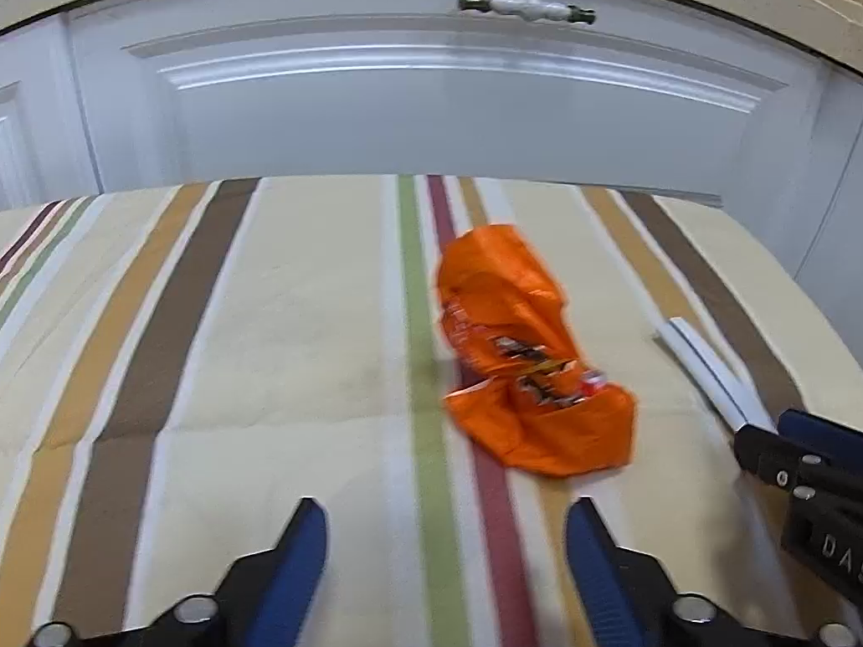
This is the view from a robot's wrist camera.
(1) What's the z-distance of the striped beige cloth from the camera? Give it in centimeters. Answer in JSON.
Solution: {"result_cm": 17.6}
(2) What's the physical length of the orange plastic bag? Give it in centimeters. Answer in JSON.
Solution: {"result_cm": 8.6}
